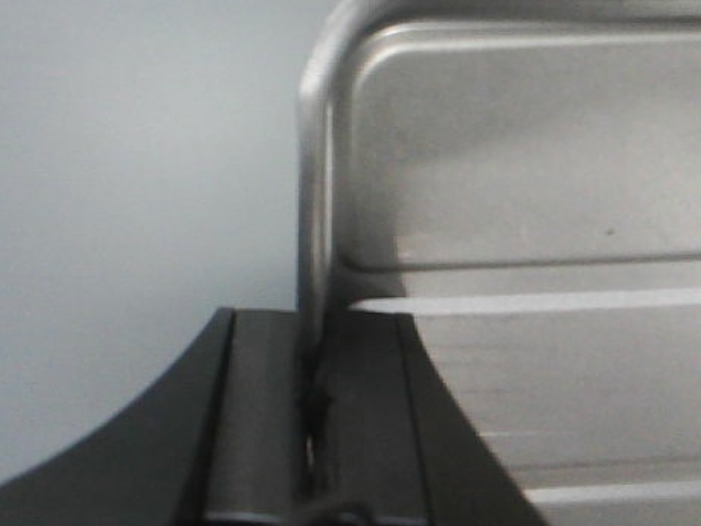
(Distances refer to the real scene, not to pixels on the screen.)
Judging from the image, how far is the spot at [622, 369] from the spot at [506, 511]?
9.5 centimeters.
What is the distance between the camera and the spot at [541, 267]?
15.7 centimeters.
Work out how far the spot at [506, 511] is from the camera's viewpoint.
7.8 centimeters.
